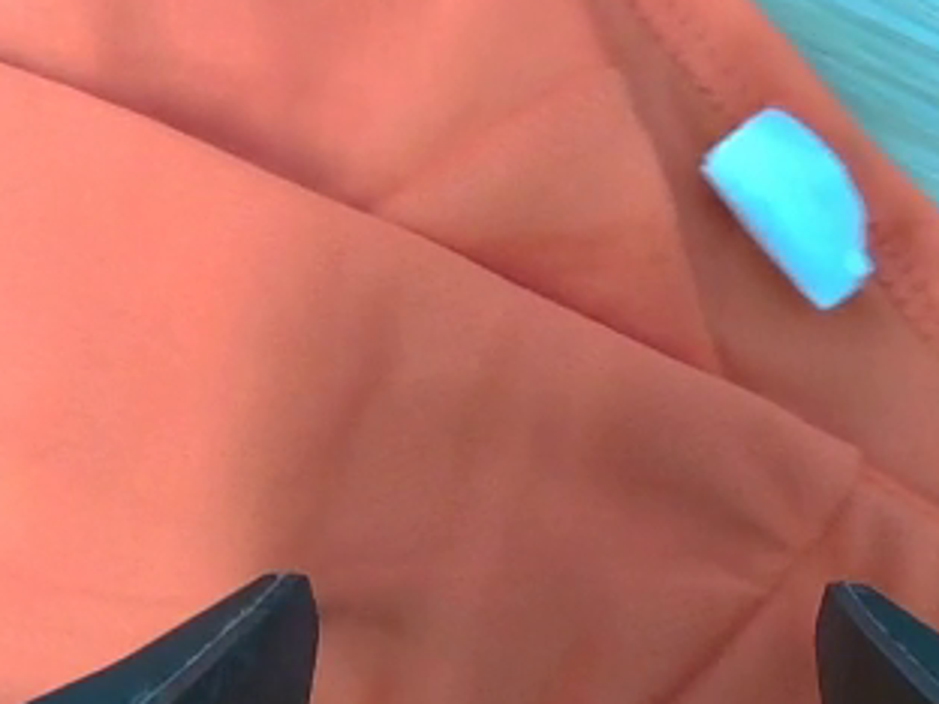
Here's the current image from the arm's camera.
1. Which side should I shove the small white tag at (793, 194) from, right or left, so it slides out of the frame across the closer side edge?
left
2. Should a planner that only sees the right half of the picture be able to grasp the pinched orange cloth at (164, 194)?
no
